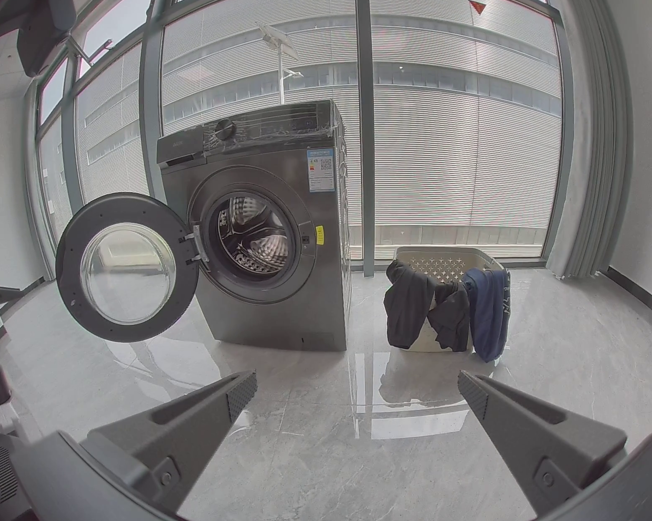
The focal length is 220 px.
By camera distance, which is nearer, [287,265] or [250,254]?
[287,265]

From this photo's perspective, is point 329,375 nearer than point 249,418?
No

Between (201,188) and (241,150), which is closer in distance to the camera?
(241,150)

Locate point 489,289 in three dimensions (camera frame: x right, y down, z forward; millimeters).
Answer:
(495, 87, 549)

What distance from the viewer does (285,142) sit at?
517mm

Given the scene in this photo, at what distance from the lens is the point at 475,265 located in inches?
30.48

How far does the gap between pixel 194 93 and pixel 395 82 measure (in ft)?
4.253

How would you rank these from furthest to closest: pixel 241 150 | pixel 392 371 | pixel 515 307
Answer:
pixel 515 307, pixel 392 371, pixel 241 150

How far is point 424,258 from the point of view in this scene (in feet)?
2.749

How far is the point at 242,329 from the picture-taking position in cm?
83.3

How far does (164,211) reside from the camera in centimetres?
57.8

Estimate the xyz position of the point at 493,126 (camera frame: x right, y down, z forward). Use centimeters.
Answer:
(103.1, -86.7, 99.9)

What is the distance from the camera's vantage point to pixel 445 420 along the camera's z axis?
492 mm

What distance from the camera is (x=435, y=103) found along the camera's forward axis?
1017 millimetres

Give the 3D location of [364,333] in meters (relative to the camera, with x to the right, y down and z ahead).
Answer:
(0.164, 0.316, 0.896)

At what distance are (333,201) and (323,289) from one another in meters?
0.279

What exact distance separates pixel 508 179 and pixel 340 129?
52.28 inches

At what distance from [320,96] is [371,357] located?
53.96 inches

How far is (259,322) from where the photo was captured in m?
0.796

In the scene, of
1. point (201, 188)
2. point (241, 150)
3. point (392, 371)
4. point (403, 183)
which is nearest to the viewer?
point (241, 150)

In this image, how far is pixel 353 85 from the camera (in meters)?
1.029

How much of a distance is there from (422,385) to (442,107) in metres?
1.452

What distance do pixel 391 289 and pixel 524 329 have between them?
75.2 centimetres
